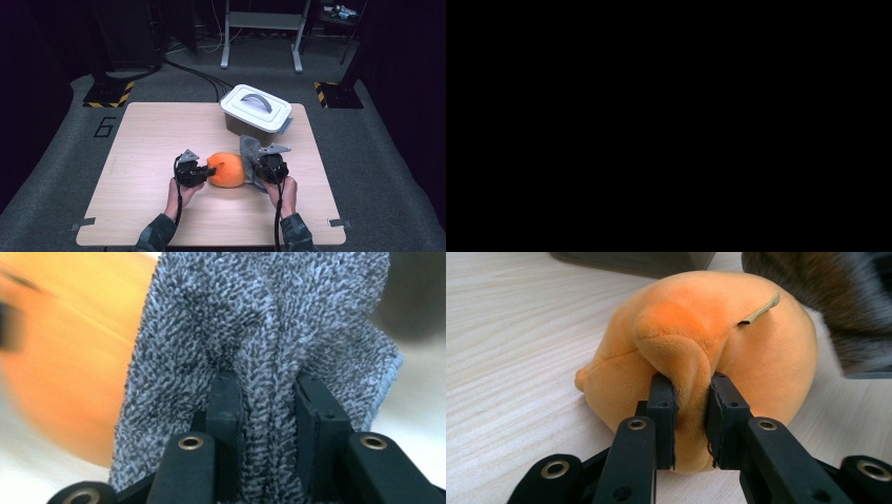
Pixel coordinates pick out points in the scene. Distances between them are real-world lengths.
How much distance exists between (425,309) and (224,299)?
230 millimetres

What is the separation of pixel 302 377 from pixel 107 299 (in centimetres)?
9.5

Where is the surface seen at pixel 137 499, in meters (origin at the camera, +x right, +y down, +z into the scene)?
(-0.018, 0.026, 0.067)

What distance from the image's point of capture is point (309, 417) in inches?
3.00

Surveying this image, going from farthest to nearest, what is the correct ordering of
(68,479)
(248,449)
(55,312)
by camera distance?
(68,479), (55,312), (248,449)

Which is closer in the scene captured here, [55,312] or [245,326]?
[245,326]

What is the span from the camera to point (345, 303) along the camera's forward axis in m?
0.096

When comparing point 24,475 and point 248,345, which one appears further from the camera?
point 24,475

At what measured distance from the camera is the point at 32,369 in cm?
14.3

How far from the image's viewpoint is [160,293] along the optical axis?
0.306 feet

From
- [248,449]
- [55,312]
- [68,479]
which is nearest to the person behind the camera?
[248,449]

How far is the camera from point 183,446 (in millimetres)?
69

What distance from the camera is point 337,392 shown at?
0.350 feet

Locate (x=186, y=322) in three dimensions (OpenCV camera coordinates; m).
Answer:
(-0.011, -0.017, 0.093)

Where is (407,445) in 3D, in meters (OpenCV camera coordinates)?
(0.121, 0.044, 0.190)

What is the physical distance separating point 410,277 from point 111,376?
0.266m

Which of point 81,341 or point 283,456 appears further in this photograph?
point 81,341

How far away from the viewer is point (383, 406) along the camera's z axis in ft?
0.667

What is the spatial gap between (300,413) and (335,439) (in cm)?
1.5

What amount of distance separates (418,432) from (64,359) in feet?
0.703

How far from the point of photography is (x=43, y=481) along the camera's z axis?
0.192 metres

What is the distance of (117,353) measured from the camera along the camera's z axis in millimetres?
132

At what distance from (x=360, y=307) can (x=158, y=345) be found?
0.224ft
